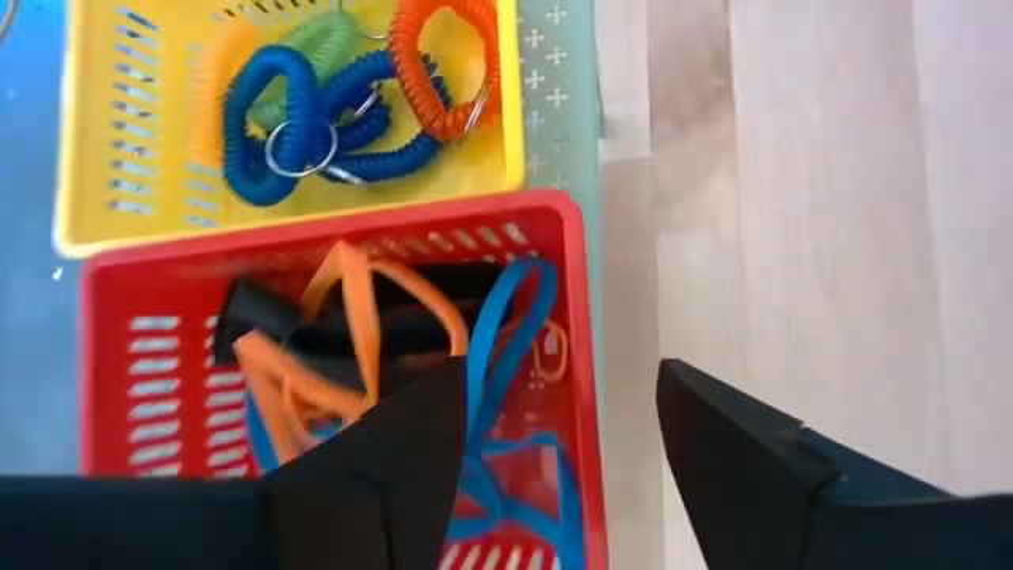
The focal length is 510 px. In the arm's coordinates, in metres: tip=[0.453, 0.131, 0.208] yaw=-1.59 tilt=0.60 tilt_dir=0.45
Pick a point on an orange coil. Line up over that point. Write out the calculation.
Orange coil: pixel (445, 121)
Spot straight below the gripper: (633, 383)
Gap right in the picture: about -0.042 m
Gap up in the picture: about 0.083 m
Picture right, in the arm's axes = (cos(yaw), sin(yaw)) = (cos(-1.59), sin(-1.59)) = (-0.019, -1.000)
Picture up, in the arm's axes = (-sin(yaw), cos(yaw)) = (1.000, -0.019)
Move = gap right * picture right + gap up * picture up = -0.042 * (-0.019, -1.000) + 0.083 * (1.000, -0.019) = (0.084, 0.040) m
New position = tip + move = (0.453, 0.131) + (0.084, 0.040) = (0.537, 0.171) m
Length of the move = sqrt(0.084^2 + 0.040^2) = 0.093 m
Lined up already (within 0.02 m)? 0.093 >= 0.02, so no
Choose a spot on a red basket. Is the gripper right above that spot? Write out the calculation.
Red basket: pixel (155, 371)
Spot straight below the gripper: (633, 383)
Gap right in the picture: about -0.137 m
Gap up in the picture: about 0.003 m
Picture right, in the arm's axes = (cos(yaw), sin(yaw)) = (cos(-1.59), sin(-1.59)) = (-0.019, -1.000)
Picture up, in the arm's axes = (-sin(yaw), cos(yaw)) = (1.000, -0.019)
Move = gap right * picture right + gap up * picture up = -0.137 * (-0.019, -1.000) + 0.003 * (1.000, -0.019) = (0.006, 0.137) m
New position = tip + move = (0.453, 0.131) + (0.006, 0.137) = (0.459, 0.268) m
Length of the move = sqrt(0.006^2 + 0.137^2) = 0.137 m
Lined up (within 0.02 m)? 0.137 >= 0.02, so no
